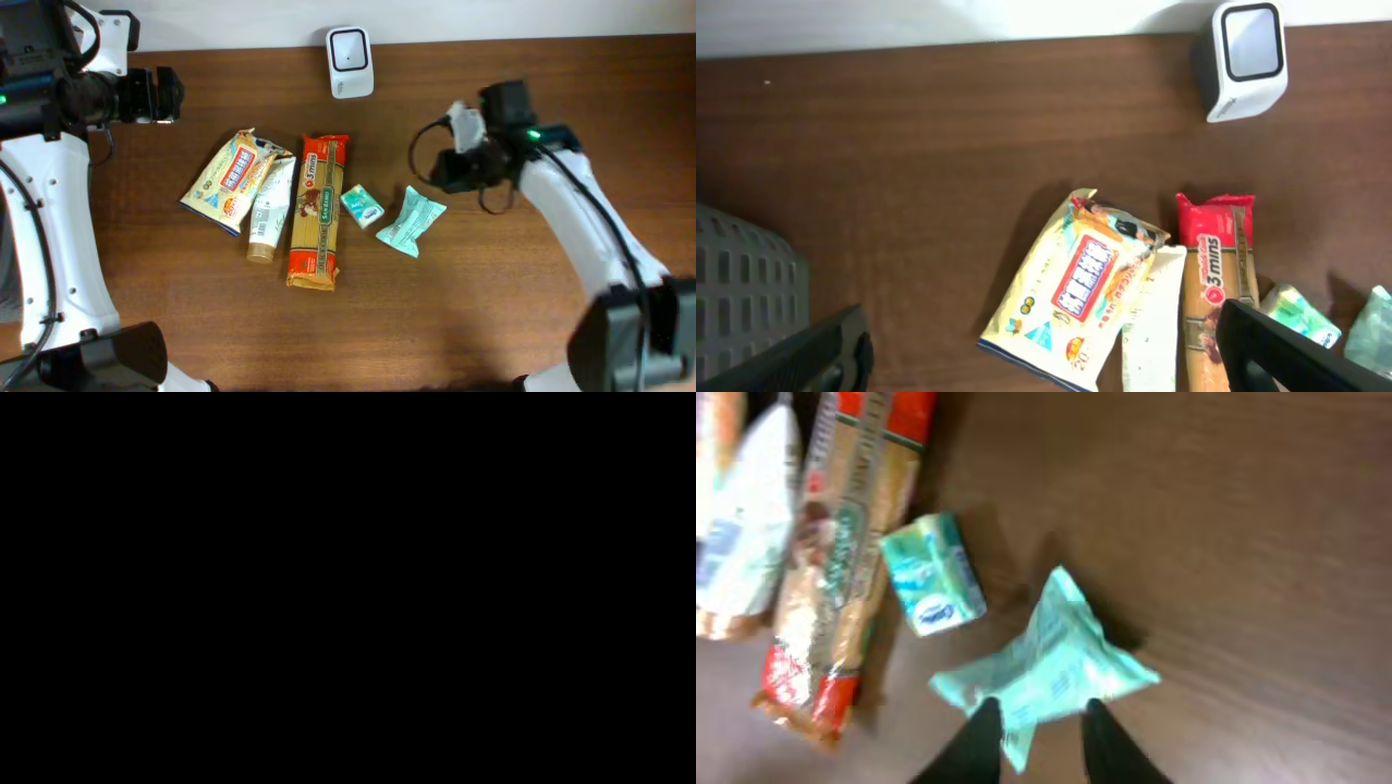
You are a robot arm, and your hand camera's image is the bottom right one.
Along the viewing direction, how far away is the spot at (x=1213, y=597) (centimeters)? 20.8 centimeters
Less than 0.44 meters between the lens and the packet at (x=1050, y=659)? yes
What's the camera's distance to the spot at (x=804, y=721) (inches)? 11.1 inches
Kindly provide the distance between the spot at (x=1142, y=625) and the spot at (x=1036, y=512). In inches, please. 4.0 inches
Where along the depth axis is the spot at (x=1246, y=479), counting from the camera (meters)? 0.199 meters
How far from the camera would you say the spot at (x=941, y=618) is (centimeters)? 23.8 centimeters
